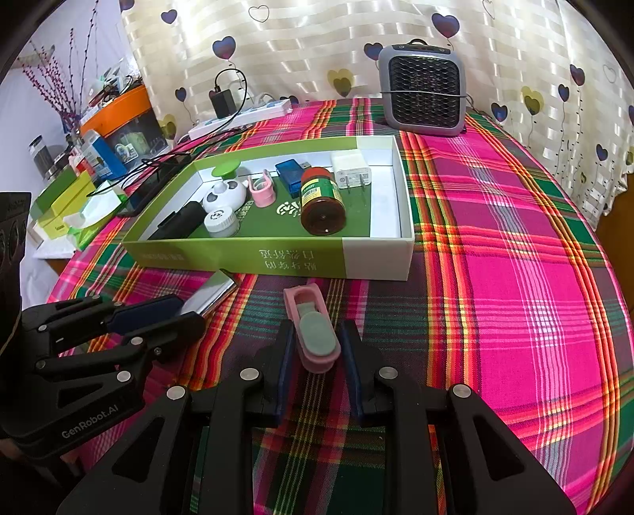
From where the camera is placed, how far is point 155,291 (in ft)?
0.574

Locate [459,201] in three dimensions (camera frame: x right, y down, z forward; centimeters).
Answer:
(12.5, -5.5, 17.9)

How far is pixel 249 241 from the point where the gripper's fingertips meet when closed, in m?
0.064

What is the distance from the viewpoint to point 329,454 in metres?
0.088

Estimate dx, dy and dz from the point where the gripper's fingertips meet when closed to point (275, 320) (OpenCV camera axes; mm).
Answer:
(-25, -4, 12)

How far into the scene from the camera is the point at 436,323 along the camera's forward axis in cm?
12.0

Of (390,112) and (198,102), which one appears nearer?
(390,112)

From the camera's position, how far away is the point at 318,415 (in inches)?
3.99

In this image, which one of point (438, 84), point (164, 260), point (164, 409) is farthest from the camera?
point (438, 84)

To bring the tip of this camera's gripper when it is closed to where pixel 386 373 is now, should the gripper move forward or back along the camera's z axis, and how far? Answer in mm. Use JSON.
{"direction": "back", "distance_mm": 53}

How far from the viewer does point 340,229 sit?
0.172m

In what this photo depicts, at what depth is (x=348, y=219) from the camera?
0.602 feet

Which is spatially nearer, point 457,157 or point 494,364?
point 494,364

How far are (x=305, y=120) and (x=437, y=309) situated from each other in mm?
401

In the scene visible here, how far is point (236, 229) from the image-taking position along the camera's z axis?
19.6 centimetres

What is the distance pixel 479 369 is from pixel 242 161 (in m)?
0.286

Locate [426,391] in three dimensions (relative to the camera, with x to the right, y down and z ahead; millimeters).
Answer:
(38, 43, 69)

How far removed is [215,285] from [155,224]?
0.129 meters

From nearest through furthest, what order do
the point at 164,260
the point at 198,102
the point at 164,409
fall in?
the point at 164,409
the point at 164,260
the point at 198,102

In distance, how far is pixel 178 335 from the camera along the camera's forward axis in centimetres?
11.9

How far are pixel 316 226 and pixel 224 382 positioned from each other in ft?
0.394

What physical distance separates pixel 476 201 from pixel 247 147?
322mm

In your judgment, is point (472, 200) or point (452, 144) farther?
point (452, 144)

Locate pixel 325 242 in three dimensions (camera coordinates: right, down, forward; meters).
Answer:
(0.005, -0.012, 0.126)

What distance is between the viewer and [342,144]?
0.219 m

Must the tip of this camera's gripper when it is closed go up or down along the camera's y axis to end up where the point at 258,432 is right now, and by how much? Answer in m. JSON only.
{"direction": "down", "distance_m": 0.047}

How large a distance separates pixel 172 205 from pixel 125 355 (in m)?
0.201
